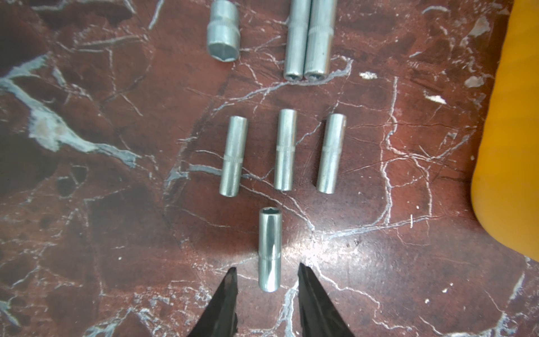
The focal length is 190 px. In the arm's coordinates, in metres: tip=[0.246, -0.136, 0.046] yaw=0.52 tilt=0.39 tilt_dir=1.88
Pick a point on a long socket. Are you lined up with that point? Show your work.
Long socket: at (270, 250)
Spot straight below the gripper: (266, 251)
Gap right in the image ≈ 0.003 m
Gap up in the image ≈ 0.001 m
Image right, in the arm's axes = (cos(yaw), sin(yaw)) = (cos(0.52), sin(0.52)) = (0.868, 0.497)
Image up, in the arm's axes = (-sin(yaw), cos(yaw)) = (-0.497, 0.868)
Move = gap right × image right + gap up × image up = 0.003 × (0.868, 0.497) + 0.001 × (-0.497, 0.868) = (0.002, 0.002) m
Goal = tip + move = (0.246, -0.136) + (0.002, 0.002) = (0.248, -0.134) m
Length of the move = √(0.002² + 0.002²) = 0.003 m
Lined up (within 0.02 m)? 0.003 < 0.02, so yes
